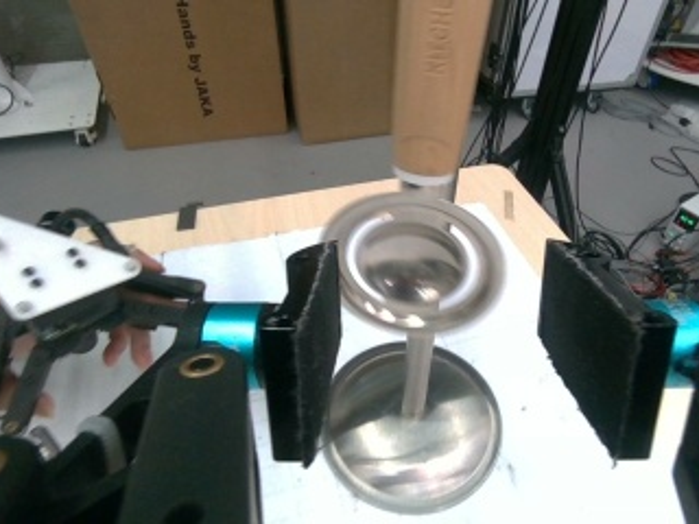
Of pixel 628,477 and pixel 387,114, the one in front from the camera's view is pixel 628,477.
When pixel 230,149 and pixel 300,199 are compared by camera distance, the farther is pixel 230,149.
From pixel 79,177 to pixel 628,477 it is 1.95 m.
The vector from pixel 387,114 to pixel 389,354 has a length of 1.70 m.
Out of pixel 389,354 and pixel 12,92, closest to the camera is pixel 389,354.
From where the picture was taken, pixel 79,177 is about 1.81 m away.
